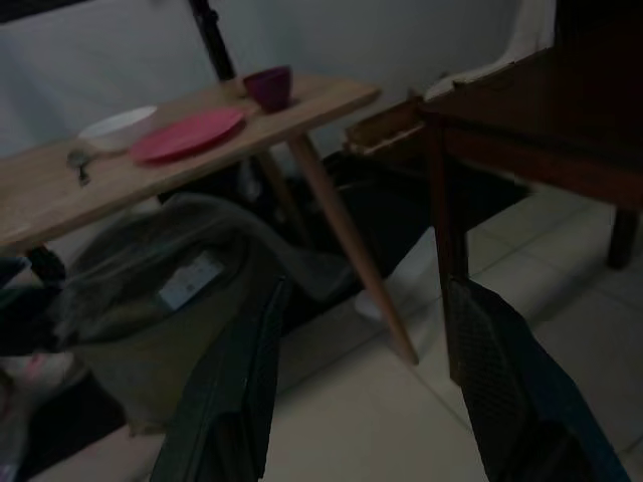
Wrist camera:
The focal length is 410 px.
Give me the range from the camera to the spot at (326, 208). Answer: 79.0cm.
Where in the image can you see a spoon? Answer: (78, 162)
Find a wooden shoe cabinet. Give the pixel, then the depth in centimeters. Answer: Not in this picture.
